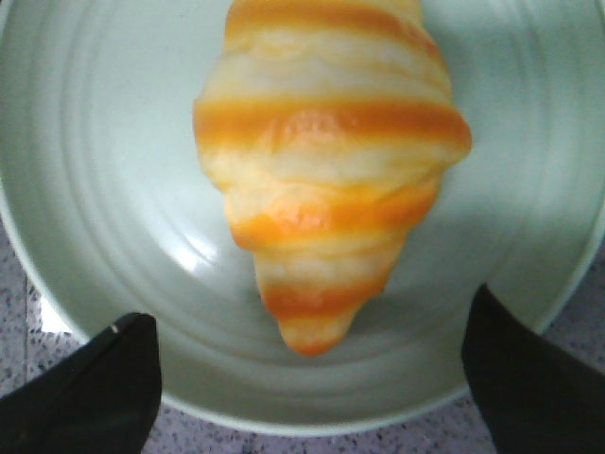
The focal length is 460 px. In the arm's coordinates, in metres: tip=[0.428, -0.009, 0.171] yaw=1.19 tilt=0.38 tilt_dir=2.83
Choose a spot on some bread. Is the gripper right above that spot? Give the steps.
Bread: at (331, 131)
Spot straight below the gripper: (313, 324)
Gap right in the image ≈ 0.006 m
Gap up in the image ≈ 0.054 m
Image right, in the arm's axes = (cos(yaw), sin(yaw)) = (cos(1.19), sin(1.19)) = (0.372, 0.928)
Image up, in the arm's axes = (-sin(yaw), cos(yaw)) = (-0.928, 0.372)
Move = gap right × image right + gap up × image up = 0.006 × (0.372, 0.928) + 0.054 × (-0.928, 0.372) = (-0.048, 0.026) m
Target = tip + move = (0.428, -0.009) + (-0.048, 0.026) = (0.380, 0.017) m
Length of the move = √((-0.048)² + 0.026²) = 0.055 m
Lined up (within 0.02 m)? 0.055 ≥ 0.02, so no
